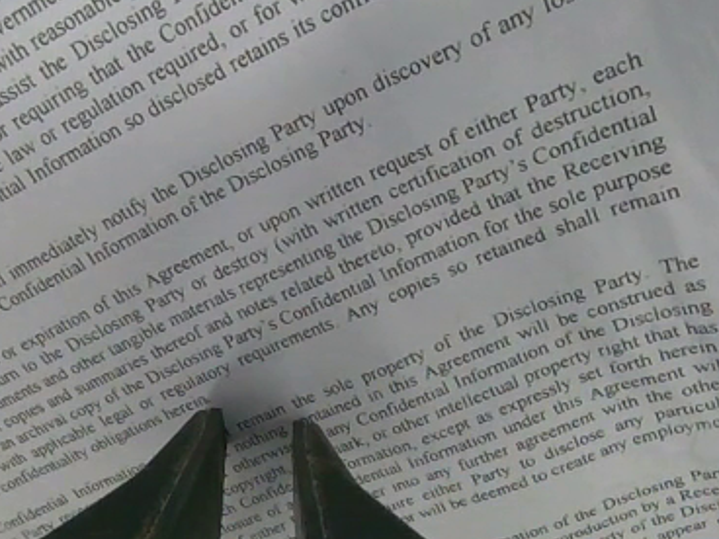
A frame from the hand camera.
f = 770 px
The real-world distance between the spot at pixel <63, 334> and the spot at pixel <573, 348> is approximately 94 mm.
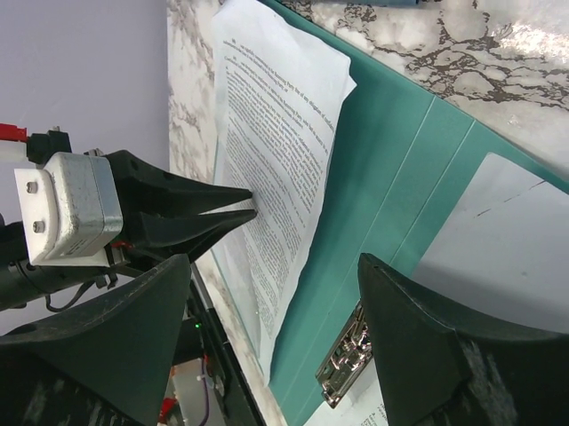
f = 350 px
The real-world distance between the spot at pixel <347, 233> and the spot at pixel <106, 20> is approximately 514 mm.
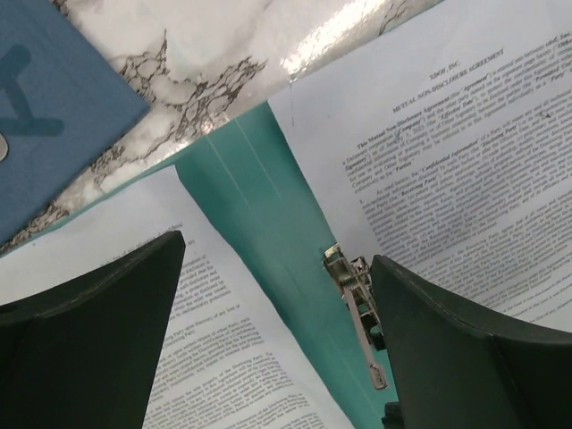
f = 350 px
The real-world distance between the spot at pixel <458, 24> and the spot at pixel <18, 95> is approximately 259 mm.
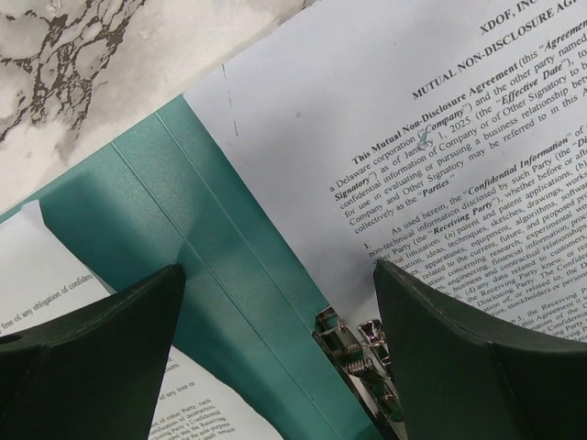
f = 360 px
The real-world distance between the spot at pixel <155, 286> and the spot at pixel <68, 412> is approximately 49 mm.
